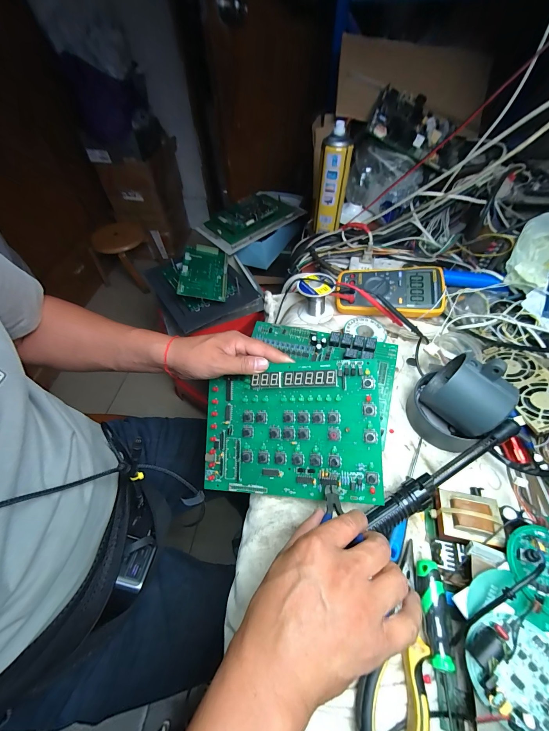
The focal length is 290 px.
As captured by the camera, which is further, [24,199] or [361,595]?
[24,199]

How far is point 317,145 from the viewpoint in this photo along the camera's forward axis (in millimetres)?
701

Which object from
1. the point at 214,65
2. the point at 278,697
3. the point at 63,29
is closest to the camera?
the point at 278,697

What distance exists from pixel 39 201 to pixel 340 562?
5.551 feet

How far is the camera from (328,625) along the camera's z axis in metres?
0.19

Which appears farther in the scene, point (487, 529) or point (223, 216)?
point (223, 216)

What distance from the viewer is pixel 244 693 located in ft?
0.58

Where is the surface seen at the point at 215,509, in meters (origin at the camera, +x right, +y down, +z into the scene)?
(-0.211, 0.518, 1.028)

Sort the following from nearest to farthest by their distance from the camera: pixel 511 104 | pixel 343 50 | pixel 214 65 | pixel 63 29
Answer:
1. pixel 511 104
2. pixel 343 50
3. pixel 214 65
4. pixel 63 29

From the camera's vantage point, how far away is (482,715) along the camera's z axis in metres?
0.22

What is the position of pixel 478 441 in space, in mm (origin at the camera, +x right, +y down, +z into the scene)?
(243, 91, 342)

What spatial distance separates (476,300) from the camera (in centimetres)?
52.2

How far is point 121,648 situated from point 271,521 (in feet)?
0.81

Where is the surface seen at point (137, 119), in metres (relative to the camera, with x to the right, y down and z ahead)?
(-0.567, -1.019, 1.185)

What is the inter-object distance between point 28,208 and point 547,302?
1740 mm

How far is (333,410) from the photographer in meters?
0.34

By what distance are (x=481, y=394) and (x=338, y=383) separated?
164mm

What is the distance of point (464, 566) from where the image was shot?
0.948 feet

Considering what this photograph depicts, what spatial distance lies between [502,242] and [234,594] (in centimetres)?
70.4

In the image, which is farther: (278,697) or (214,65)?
(214,65)

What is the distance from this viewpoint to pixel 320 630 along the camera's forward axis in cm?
19.1

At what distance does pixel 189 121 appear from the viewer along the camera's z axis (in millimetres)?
1421

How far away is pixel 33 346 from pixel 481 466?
577 mm
